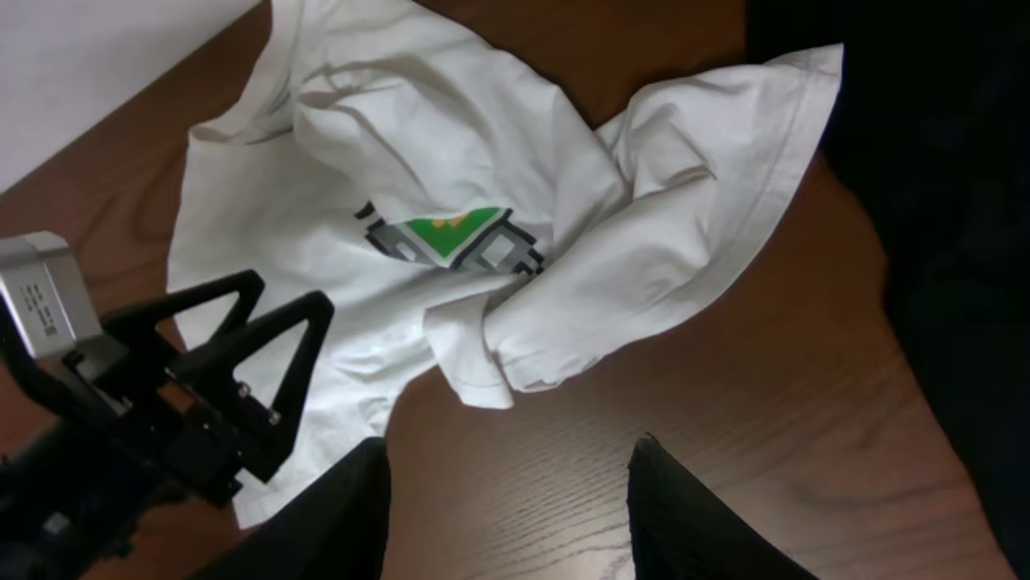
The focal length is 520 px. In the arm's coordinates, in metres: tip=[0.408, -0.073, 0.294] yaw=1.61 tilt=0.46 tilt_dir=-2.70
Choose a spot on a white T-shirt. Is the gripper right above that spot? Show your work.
White T-shirt: pixel (512, 240)
Where the gripper would land: (587, 339)
Error right in the image ≈ -0.054 m
Error up in the image ≈ 0.067 m
Image right, in the arm's axes = (cos(yaw), sin(yaw)) = (cos(1.61), sin(1.61)) = (-0.039, 0.999)
Image up, in the arm's axes = (-sin(yaw), cos(yaw)) = (-0.999, -0.039)
Move = error right * image right + error up * image up = -0.054 * (-0.039, 0.999) + 0.067 * (-0.999, -0.039) = (-0.065, -0.057) m
Goal = tip + move = (0.408, -0.073) + (-0.065, -0.057) = (0.343, -0.130) m
Length of the move = sqrt((-0.065)^2 + (-0.057)^2) = 0.086 m
Lined up (within 0.02 m)? 0.086 >= 0.02, so no
